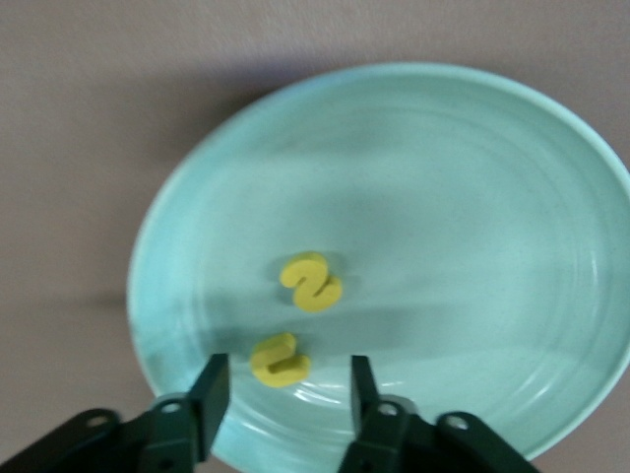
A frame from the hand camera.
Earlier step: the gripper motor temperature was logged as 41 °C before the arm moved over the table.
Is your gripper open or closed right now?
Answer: Your gripper is open, with a clear gap between its two black fingers.
how much to nudge the hand left or right for the green plate near <472, 197>
I need it in centimetres.
Answer: Something like 7 cm right.
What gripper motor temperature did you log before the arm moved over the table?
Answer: The logged gripper motor temperature was 41 °C.
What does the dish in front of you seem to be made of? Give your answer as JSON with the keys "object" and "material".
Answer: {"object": "dish", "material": "glazed ceramic or glossy plastic"}
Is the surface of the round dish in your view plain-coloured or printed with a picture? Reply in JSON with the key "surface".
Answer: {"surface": "plain-coloured"}
